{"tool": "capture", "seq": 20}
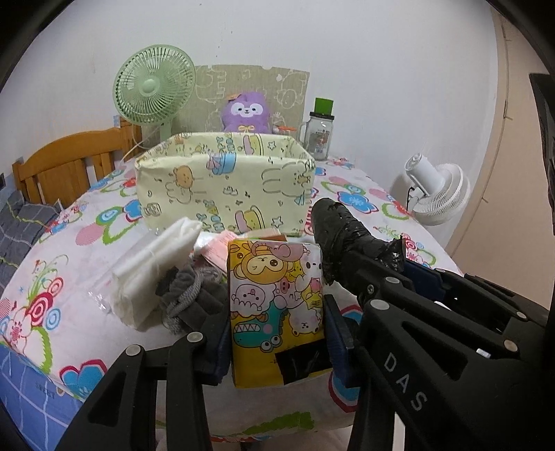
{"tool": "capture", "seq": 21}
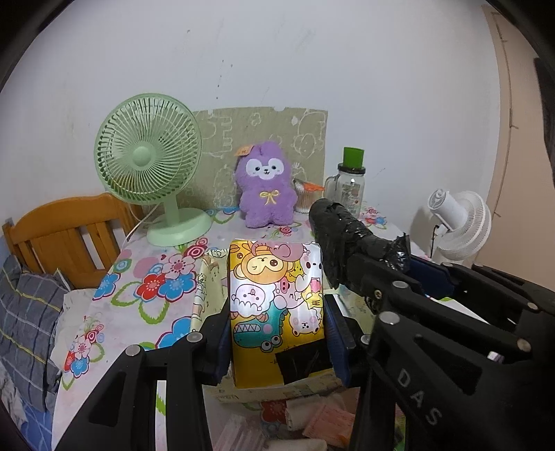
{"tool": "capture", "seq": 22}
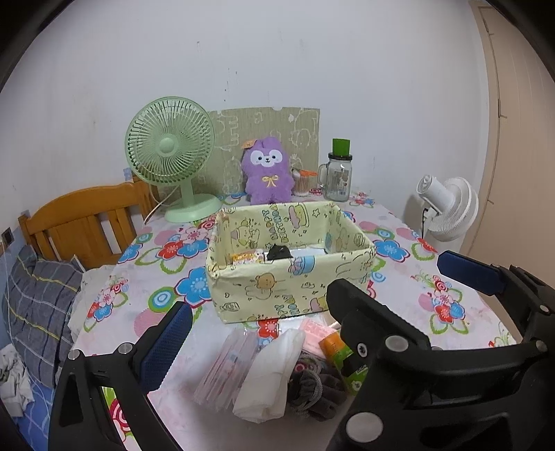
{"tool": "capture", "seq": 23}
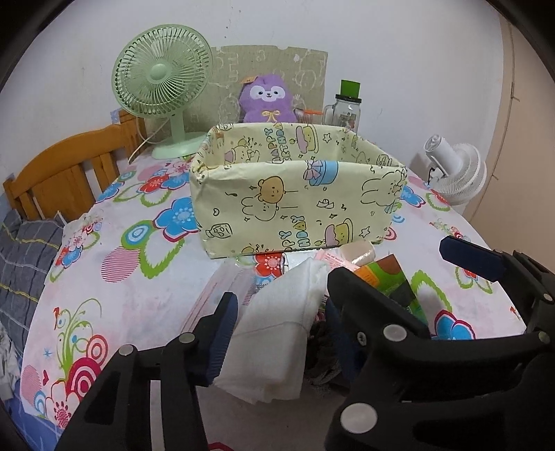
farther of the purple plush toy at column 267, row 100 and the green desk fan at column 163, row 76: The purple plush toy.
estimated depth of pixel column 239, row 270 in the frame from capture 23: 19.7 cm.
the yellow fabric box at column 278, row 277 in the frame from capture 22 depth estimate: 22.1 cm.
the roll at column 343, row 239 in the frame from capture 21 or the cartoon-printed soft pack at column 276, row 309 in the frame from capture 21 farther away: The roll.
